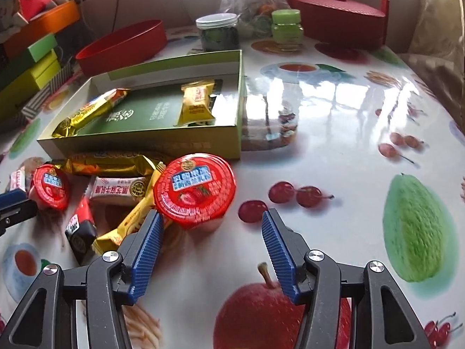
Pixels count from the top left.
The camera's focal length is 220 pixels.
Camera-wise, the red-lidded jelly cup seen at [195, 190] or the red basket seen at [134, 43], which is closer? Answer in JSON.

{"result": "red-lidded jelly cup"}

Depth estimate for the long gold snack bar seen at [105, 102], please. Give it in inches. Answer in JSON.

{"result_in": 10.0}

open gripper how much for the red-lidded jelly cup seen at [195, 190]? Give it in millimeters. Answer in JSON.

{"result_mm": 47}

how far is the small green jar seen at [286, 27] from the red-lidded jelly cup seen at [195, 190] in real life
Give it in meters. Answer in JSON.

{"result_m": 0.314}

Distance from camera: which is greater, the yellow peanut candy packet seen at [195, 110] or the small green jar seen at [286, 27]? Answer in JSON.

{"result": "small green jar"}

